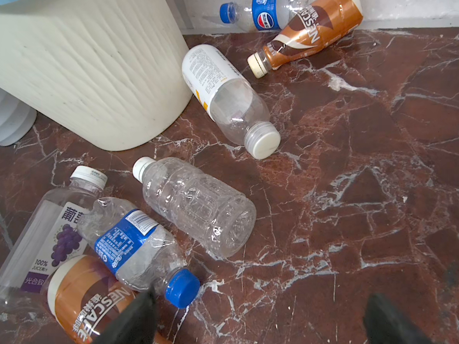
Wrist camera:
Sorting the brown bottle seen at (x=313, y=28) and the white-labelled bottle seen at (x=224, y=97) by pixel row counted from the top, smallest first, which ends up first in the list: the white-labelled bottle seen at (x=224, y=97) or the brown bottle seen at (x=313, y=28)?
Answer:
the brown bottle
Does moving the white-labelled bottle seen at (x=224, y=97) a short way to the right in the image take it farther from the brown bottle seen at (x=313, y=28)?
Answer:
no
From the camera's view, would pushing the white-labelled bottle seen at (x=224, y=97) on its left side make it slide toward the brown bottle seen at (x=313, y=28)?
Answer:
yes
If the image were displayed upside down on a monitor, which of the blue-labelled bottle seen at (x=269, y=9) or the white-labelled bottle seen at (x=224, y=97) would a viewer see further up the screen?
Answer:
the white-labelled bottle
